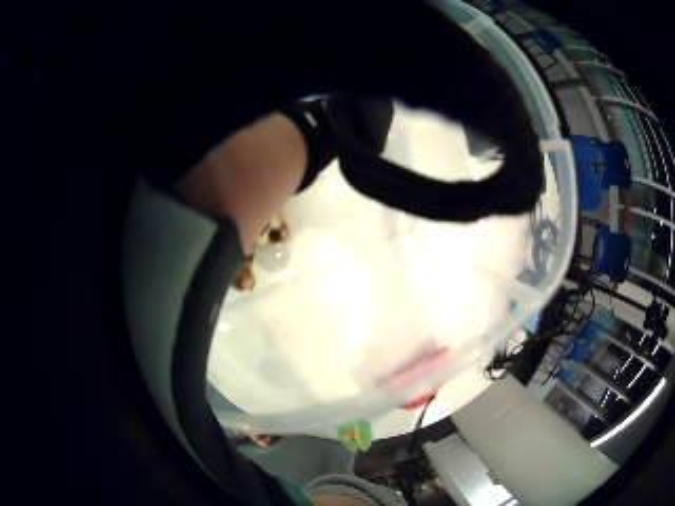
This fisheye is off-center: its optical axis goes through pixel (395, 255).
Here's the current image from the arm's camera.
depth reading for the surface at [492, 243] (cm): 27.8
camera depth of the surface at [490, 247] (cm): 27.8
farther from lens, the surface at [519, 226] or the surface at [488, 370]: surface at [488, 370]
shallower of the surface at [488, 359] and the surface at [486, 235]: surface at [486, 235]
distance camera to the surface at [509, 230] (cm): 28.7
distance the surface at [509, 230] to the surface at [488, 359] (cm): 34.4
